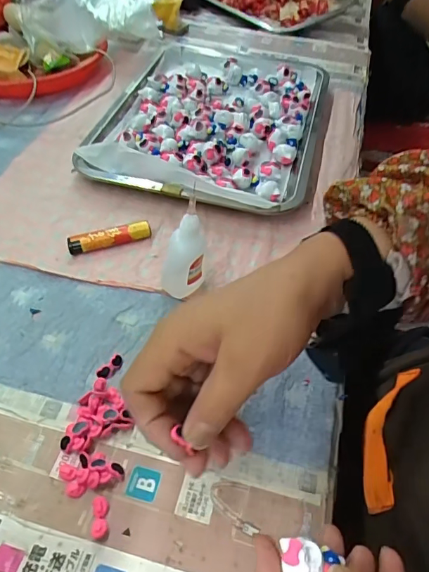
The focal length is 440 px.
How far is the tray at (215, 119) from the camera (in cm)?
54.1
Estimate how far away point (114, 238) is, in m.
0.42
